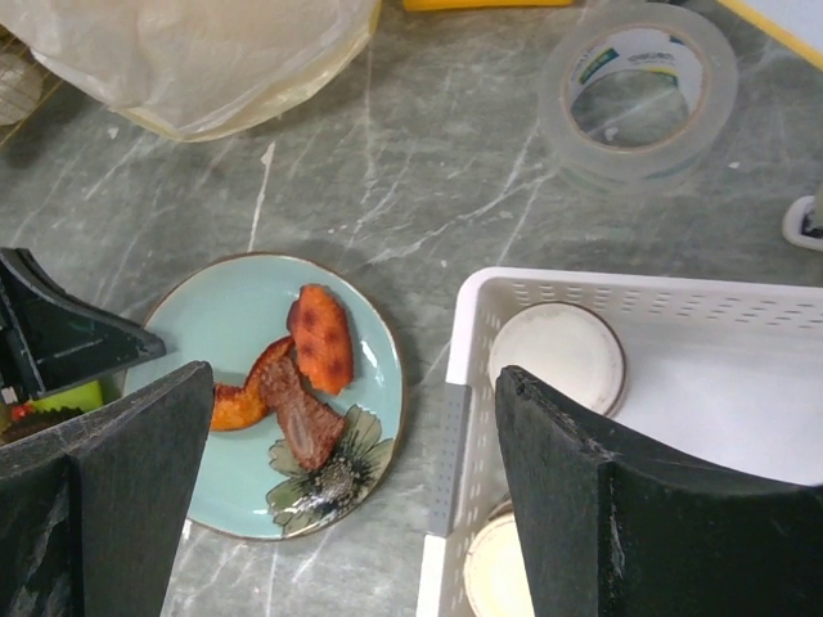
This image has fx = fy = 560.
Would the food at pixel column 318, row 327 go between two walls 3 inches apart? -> yes
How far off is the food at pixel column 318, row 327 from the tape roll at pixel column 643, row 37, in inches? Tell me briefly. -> Best guess: 10.8 inches.
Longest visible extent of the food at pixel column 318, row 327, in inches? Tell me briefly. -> Approximately 3.0 inches.
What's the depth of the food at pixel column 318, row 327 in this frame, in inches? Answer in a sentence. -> I'd estimate 14.9 inches.
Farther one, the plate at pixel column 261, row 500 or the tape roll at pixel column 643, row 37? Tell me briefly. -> Probably the plate.
